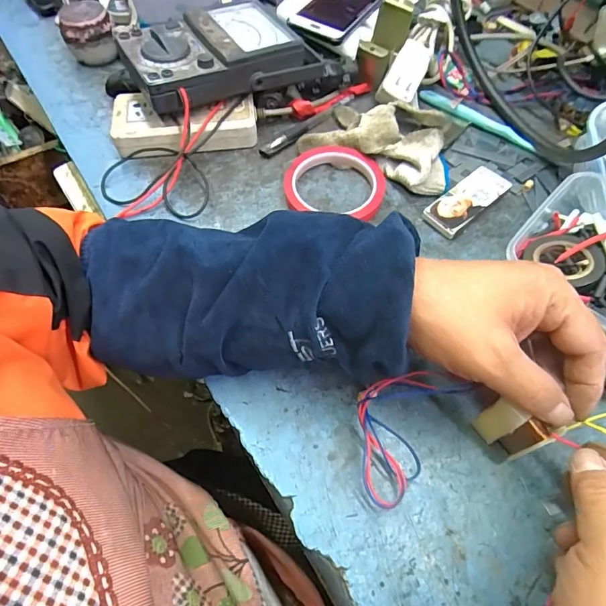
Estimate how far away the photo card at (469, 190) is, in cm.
41.6
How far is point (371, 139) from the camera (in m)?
0.427
